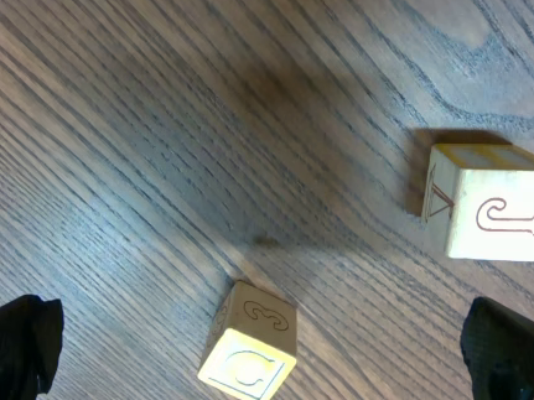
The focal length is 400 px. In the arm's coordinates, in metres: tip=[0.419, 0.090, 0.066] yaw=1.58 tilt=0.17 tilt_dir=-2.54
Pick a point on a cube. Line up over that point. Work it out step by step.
Cube: at (494, 185)
Spot straight below the gripper: (261, 206)
Error right in the picture ≈ 0.071 m
Error up in the picture ≈ 0.023 m
Picture right, in the arm's axes = (cos(yaw), sin(yaw)) = (cos(1.58), sin(1.58)) = (-0.009, 1.000)
Picture up, in the arm's axes = (-sin(yaw), cos(yaw)) = (-1.000, -0.009)
Move = error right × picture right + error up × picture up = 0.071 × (-0.009, 1.000) + 0.023 × (-1.000, -0.009) = (-0.024, 0.071) m
Goal = tip + move = (0.419, 0.090) + (-0.024, 0.071) = (0.395, 0.161) m
Length of the move = √((-0.024)² + 0.071²) = 0.075 m
Lined up before moving (within 0.02 m)? 0.075 ≥ 0.02, so no
